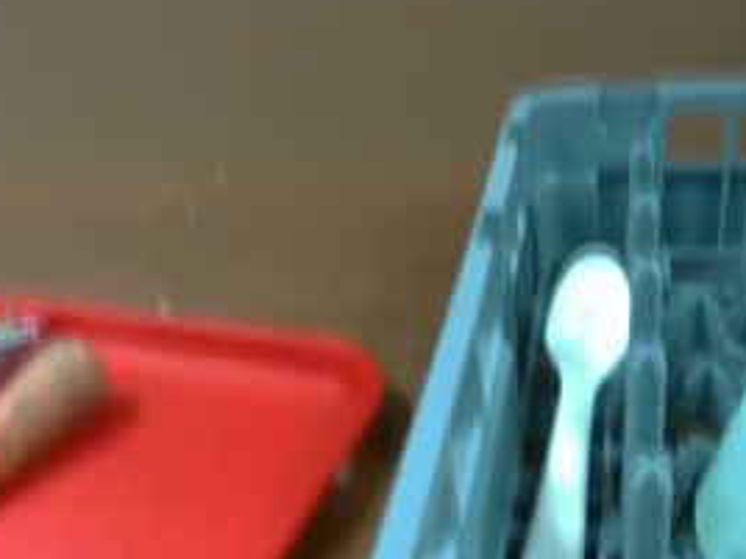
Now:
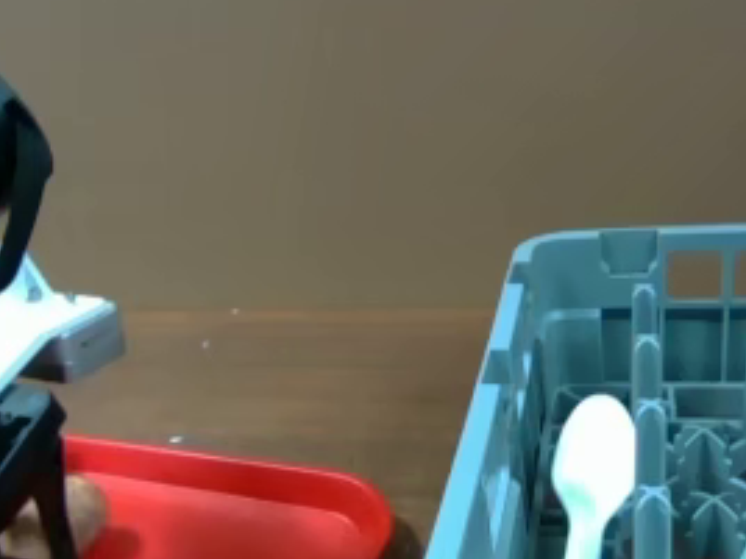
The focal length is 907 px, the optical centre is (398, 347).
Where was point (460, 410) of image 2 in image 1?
[451, 272]
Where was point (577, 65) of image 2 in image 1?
out of view
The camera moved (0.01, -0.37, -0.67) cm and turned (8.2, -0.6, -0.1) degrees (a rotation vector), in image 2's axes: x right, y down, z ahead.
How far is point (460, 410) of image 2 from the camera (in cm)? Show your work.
Same point in image 1: (451, 272)
Lens distortion: small
With the camera's turn undone = (451, 272) rotated by (-8.2, 0.6, 0.1) degrees = (460, 402)
Shift in y = 402 - 410 = -8 px, too small to triangulate
Estimated depth: about 51.3 cm
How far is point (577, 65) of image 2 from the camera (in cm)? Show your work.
Same point in image 1: out of view, so can't triangulate
Estimated depth: about 55.9 cm
